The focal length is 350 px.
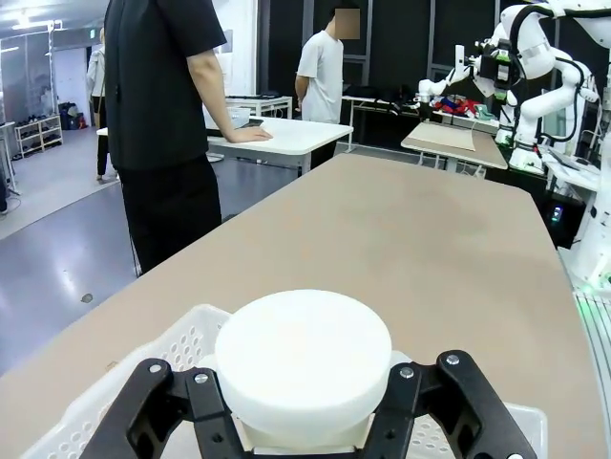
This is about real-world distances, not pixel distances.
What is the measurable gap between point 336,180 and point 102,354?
65.1cm

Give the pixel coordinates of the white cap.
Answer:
[303,357]

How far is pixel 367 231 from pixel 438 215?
0.605ft

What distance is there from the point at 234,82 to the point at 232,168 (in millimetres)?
2417

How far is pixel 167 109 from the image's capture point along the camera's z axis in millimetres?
939

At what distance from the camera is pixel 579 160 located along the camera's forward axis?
2.023m

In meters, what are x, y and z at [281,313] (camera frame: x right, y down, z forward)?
(-0.008, 0.026, 0.115)

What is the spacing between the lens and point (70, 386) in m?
0.256

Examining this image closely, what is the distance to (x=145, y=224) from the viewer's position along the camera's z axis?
46.05 inches

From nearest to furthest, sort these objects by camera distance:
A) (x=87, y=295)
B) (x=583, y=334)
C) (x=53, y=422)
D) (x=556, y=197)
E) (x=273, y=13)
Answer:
(x=53, y=422)
(x=583, y=334)
(x=87, y=295)
(x=556, y=197)
(x=273, y=13)

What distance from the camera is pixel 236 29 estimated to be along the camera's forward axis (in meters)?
5.115

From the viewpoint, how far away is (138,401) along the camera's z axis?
91 mm

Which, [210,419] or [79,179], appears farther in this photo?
[79,179]

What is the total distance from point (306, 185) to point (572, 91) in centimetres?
174.8

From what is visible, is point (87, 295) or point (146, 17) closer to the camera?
point (146, 17)

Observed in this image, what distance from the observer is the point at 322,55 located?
2301 mm

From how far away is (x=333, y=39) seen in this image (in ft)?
7.450

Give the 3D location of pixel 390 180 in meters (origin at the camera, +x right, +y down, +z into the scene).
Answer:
(0.216, -0.139, 0.841)
